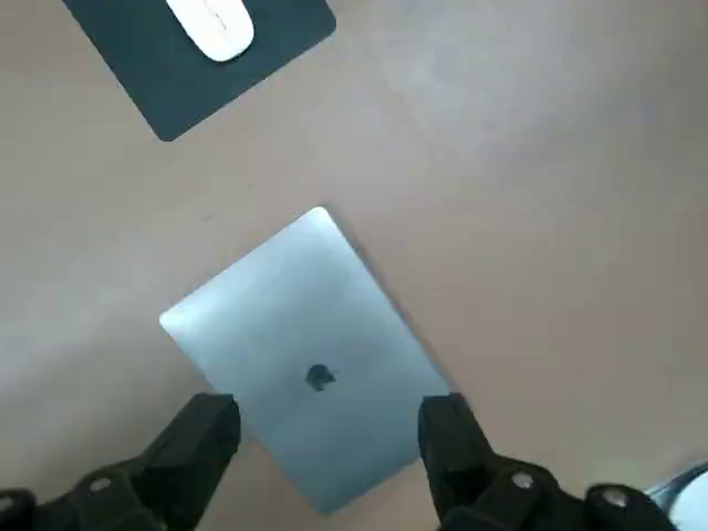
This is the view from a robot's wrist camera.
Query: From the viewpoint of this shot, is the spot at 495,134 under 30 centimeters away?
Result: No.
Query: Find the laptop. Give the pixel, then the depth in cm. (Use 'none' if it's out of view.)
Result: 311,354, 47 centimeters
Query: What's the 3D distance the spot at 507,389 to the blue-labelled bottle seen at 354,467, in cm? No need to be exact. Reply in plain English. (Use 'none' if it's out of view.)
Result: none
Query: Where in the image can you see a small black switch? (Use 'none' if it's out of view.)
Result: none
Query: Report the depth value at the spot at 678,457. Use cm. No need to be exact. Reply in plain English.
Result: About 52 centimeters.
